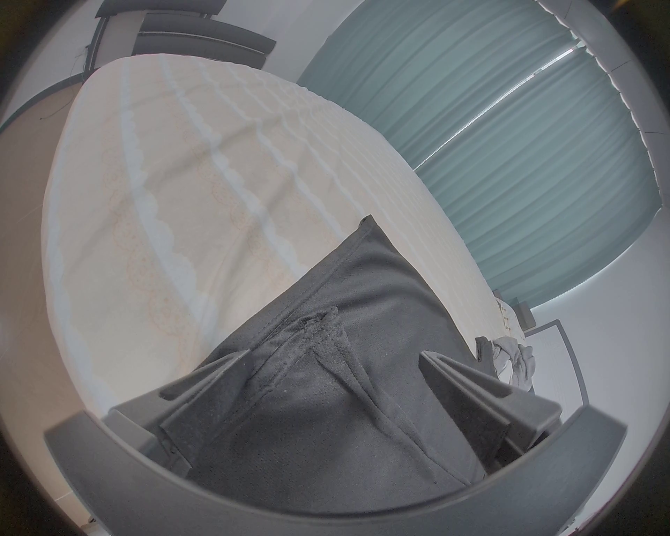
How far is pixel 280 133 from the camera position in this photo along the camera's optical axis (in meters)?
0.222

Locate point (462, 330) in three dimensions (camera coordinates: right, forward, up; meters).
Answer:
(0.262, 0.312, -0.128)

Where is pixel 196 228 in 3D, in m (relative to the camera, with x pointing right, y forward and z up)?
(-0.092, 0.102, 0.026)

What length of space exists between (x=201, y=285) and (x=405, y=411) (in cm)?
19.2

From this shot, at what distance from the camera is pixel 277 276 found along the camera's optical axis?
127 millimetres

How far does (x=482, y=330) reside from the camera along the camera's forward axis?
1.416ft

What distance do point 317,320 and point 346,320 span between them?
0.027 metres

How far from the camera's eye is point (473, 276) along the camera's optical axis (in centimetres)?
68.1

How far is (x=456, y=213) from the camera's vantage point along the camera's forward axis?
131.1cm

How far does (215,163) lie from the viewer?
0.432ft

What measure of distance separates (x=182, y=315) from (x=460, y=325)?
42.4cm

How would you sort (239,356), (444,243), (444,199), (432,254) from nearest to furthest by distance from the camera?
(239,356)
(432,254)
(444,243)
(444,199)

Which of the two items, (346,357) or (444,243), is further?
(444,243)

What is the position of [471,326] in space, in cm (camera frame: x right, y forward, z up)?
(34.0, 37.0, -14.5)

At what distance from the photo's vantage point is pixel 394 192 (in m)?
0.411

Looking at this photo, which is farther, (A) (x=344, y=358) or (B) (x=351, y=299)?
(B) (x=351, y=299)

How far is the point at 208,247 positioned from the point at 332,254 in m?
0.105

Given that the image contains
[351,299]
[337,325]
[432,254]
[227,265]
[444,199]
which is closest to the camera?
[227,265]

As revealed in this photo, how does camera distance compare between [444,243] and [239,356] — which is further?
[444,243]

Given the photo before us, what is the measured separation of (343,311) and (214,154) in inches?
7.35

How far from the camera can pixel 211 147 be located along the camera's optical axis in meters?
0.134

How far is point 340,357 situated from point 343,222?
0.492 ft

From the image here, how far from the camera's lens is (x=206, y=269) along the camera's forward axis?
96 mm
